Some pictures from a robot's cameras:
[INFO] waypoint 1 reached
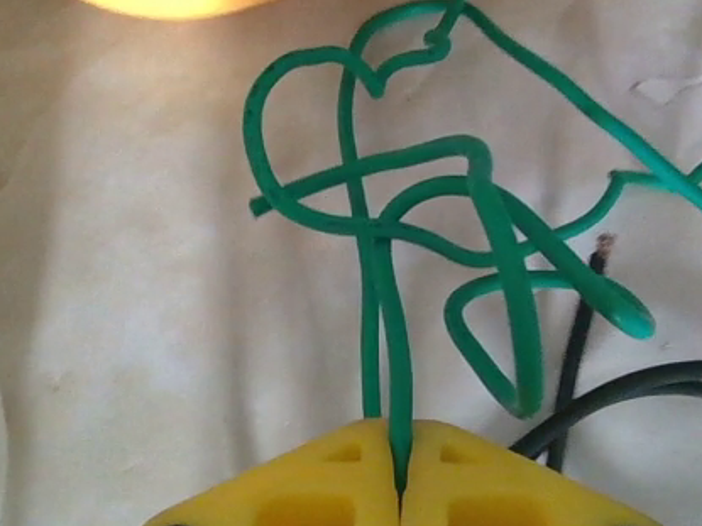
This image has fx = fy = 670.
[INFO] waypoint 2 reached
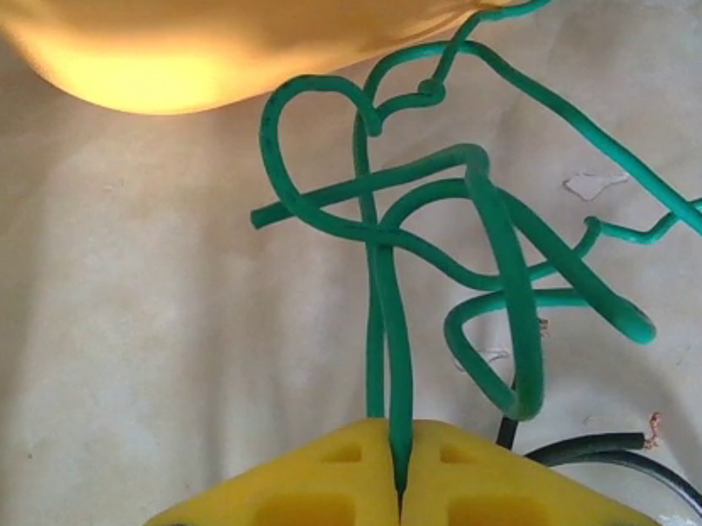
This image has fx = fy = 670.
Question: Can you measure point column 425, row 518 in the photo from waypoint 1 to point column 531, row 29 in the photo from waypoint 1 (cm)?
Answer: 11 centimetres

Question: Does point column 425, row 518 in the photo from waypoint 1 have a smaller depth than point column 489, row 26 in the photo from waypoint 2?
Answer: Yes

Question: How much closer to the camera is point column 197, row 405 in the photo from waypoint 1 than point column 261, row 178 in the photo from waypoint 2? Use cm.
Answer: 3 centimetres

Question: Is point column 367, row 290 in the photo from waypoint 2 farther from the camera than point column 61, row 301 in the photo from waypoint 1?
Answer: Yes

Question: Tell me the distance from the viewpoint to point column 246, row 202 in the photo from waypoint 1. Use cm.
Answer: 13 centimetres

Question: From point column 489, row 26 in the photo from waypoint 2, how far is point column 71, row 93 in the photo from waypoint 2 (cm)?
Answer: 10 centimetres

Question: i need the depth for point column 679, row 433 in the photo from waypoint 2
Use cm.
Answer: 14 centimetres

